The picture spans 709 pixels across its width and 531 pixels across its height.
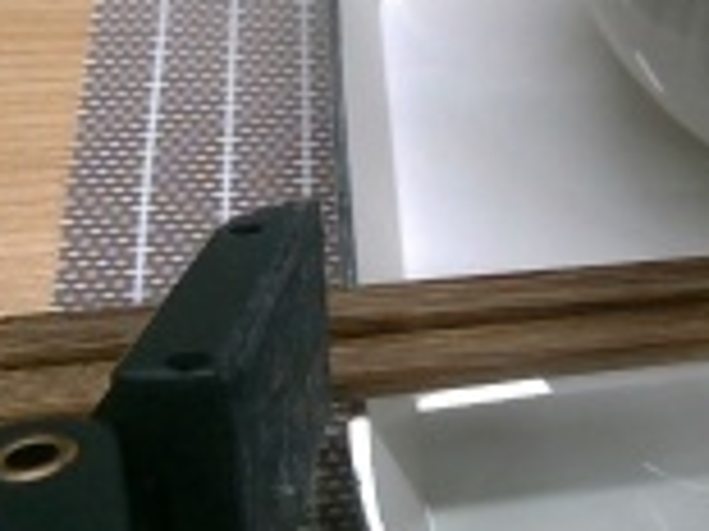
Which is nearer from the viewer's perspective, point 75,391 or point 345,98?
point 75,391

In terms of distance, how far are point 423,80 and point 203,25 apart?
43 mm

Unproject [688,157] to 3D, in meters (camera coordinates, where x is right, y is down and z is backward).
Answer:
(0.056, -0.018, -0.161)

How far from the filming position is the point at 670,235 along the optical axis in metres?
0.154

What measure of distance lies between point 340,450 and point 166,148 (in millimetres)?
61

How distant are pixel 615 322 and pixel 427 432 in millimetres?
32

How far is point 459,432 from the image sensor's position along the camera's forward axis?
0.454 feet

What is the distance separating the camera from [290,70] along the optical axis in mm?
178

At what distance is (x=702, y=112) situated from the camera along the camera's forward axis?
12.1 cm

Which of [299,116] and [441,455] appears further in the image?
[299,116]

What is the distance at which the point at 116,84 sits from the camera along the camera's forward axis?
0.581ft

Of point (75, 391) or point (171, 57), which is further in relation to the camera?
point (171, 57)

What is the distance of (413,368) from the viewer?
0.394 feet

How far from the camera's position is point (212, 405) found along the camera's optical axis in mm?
70

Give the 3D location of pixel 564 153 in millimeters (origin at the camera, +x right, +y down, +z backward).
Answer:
(35, -19, -163)

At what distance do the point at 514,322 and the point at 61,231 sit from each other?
77mm

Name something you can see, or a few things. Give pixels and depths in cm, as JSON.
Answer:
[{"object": "white tray", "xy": [459, 107], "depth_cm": 16.8}]

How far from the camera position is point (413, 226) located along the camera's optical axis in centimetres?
15.6
